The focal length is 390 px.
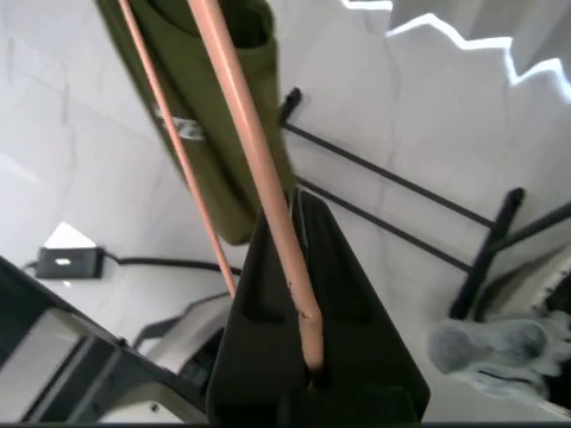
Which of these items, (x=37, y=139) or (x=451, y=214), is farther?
(x=37, y=139)

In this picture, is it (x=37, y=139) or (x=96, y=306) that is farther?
(x=37, y=139)

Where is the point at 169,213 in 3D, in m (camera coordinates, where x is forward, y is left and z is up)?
(1.218, 0.376, 0.002)

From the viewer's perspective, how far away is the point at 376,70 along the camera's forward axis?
1301 mm

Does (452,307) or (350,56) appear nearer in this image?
(452,307)

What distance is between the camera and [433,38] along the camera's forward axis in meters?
1.313

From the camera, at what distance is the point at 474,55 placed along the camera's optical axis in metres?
1.279

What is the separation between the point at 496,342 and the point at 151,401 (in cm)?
49.3

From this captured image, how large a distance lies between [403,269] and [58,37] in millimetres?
1592

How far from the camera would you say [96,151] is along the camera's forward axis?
51.87 inches

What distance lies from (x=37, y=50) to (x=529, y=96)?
1.815 m

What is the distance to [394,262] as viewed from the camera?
110.4 cm

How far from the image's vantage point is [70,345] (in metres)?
0.381

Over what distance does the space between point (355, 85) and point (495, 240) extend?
2.114ft

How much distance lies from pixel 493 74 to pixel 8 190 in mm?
1687

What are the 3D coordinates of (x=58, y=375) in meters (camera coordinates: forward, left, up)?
(0.374, 0.233, -0.166)

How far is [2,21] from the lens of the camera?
1560 mm

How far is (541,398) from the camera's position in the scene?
1.932 feet

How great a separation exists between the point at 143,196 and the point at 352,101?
76.0 cm

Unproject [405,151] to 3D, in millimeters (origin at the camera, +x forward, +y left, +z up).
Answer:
(1205, -365, 192)

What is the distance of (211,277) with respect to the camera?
1139mm
